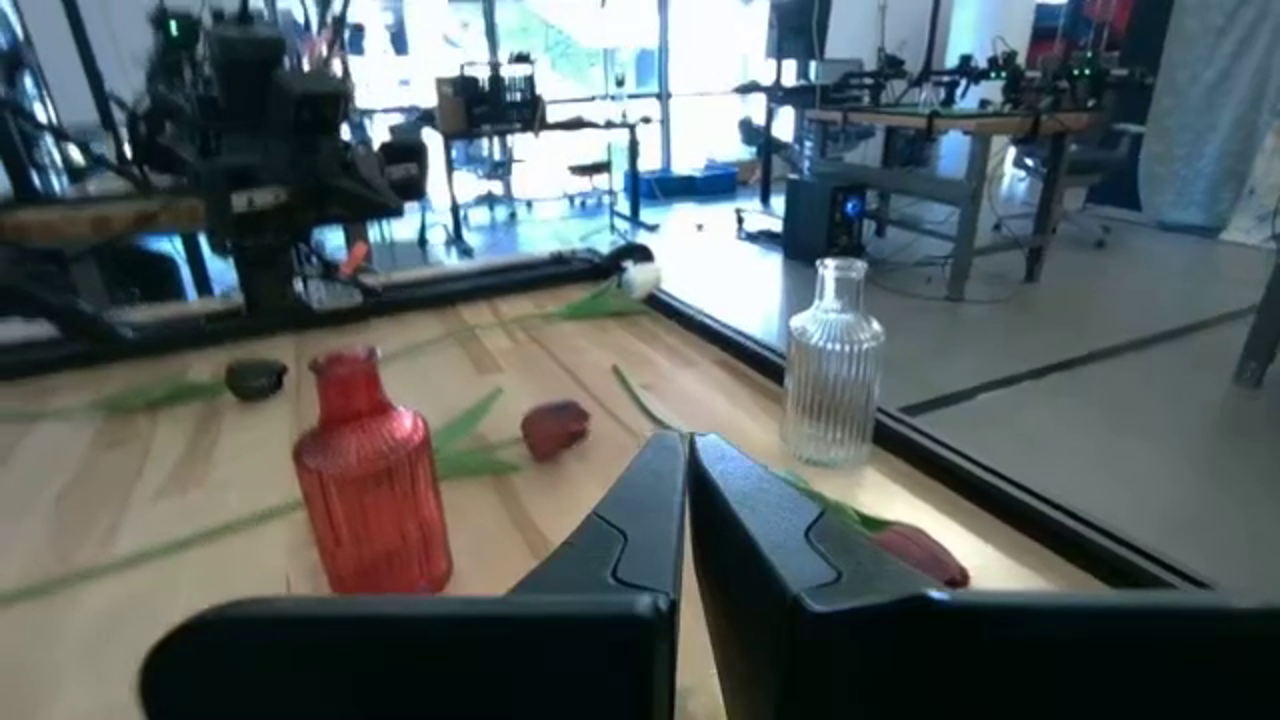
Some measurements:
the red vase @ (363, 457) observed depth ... 277 mm.
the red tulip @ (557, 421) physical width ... 43 mm.
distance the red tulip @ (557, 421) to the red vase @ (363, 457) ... 157 mm.
